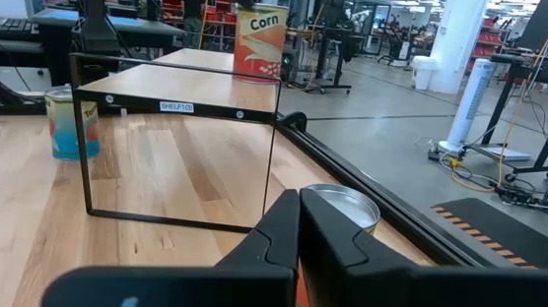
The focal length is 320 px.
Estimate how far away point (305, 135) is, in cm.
65.4
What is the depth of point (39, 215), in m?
0.355
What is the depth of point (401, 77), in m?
5.582
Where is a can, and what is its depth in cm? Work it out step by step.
Pixel: (259, 40)
Opposite edges: (255, 73), (263, 4)
Span in pixels = sqrt((263 - 255)^2 + (73 - 4)^2) = 69 px
Real span ≈ 8.7 cm
Distance from the camera = focal length * real span / span in pixels = 320 * 8.7 / 69 = 40.3 cm
